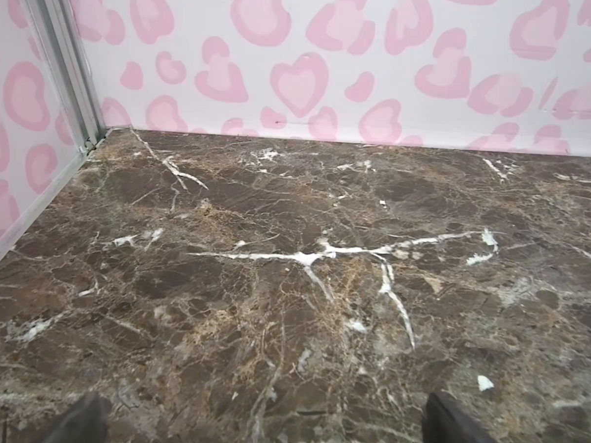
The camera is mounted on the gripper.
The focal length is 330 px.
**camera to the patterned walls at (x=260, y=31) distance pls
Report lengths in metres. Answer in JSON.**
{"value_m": 0.393}

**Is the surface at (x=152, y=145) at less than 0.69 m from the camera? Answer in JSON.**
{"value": true}

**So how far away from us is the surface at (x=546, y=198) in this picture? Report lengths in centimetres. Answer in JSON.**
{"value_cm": 38.2}

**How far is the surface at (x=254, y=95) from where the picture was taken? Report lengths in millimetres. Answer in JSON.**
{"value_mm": 438}

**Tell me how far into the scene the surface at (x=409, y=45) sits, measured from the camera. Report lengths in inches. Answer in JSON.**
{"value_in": 16.1}

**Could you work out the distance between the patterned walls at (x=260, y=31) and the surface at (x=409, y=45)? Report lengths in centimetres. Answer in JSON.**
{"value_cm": 17.6}

